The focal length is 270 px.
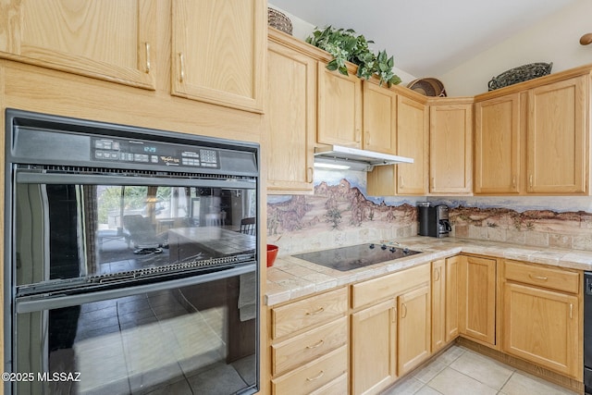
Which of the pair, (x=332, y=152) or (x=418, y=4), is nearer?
(x=332, y=152)

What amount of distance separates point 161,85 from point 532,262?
2.70 m

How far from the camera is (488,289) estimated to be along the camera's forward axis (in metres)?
2.30

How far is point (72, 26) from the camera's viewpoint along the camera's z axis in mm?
816

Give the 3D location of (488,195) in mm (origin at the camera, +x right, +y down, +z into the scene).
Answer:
(1878, -18, 2641)

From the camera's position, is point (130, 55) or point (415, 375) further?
point (415, 375)

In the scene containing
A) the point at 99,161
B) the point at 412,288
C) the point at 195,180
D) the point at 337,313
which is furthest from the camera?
the point at 412,288

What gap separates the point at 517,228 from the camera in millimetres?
2666

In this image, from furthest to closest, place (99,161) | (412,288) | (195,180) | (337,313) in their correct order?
(412,288) > (337,313) > (195,180) > (99,161)

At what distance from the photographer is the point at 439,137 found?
2705mm

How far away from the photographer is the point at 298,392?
1.35 metres

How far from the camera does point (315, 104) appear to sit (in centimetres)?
180

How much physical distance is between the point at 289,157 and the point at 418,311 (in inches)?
59.1

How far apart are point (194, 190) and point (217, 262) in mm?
308

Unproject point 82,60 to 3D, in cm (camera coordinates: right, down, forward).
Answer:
(-65, -42, 83)

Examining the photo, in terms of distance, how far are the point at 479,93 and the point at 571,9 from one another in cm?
88

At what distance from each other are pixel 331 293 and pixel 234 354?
0.59 metres

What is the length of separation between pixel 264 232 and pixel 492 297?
2195 millimetres

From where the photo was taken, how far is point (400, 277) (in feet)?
6.14

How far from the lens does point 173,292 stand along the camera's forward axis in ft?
3.23

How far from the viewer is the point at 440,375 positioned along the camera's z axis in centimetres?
213

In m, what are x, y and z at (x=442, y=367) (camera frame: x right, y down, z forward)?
(1.20, 1.40, 2.23)

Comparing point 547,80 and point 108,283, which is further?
point 547,80
